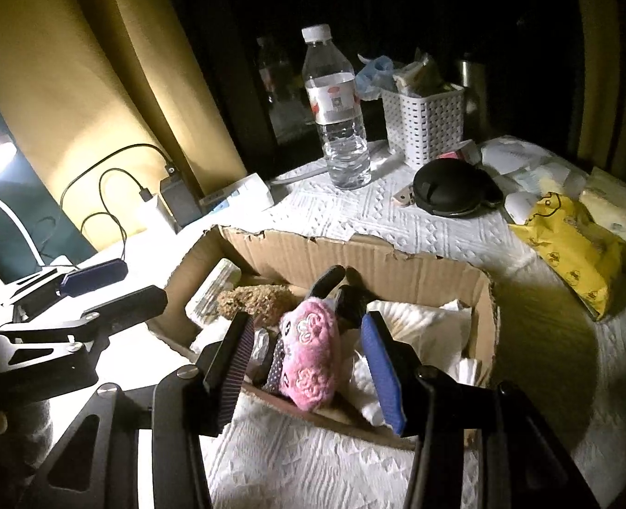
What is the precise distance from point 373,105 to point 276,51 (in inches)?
7.84

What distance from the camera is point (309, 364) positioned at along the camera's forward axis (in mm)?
168

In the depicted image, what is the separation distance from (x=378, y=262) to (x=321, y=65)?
230 millimetres

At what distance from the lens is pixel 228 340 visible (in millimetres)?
99

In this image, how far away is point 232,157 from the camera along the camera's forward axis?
39.3cm

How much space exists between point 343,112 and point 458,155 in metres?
0.166

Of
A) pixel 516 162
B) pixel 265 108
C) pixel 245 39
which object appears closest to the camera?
pixel 516 162

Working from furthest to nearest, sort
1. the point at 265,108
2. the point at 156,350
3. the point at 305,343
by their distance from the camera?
the point at 265,108 > the point at 156,350 > the point at 305,343

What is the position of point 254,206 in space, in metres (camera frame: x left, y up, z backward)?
(0.081, 0.066, -0.385)

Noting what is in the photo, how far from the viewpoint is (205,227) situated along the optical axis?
367mm

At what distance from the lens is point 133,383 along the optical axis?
0.237m

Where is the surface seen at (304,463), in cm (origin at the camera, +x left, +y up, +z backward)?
(0.6, -15.7, -17.2)

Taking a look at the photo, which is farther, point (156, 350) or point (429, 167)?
point (429, 167)

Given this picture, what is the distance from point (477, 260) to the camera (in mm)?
258

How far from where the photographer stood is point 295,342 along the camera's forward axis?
17.8cm

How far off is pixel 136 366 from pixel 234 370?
0.247 m

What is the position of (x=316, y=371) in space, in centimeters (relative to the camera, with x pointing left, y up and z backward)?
(-0.2, -7.3, -16.7)

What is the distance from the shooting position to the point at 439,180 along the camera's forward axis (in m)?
0.290

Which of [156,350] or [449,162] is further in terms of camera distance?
[449,162]

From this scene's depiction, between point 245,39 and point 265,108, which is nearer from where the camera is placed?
point 245,39

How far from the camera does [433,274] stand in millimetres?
199

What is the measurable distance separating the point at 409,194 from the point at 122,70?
395 millimetres

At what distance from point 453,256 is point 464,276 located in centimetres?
9.1
